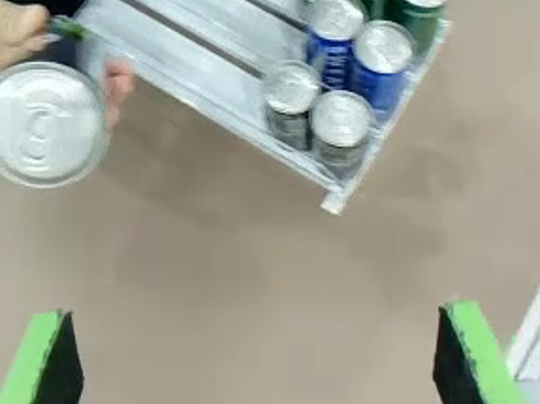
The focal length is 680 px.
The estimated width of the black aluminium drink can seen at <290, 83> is 0.043 m.
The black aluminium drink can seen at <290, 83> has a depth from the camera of 0.600 m.
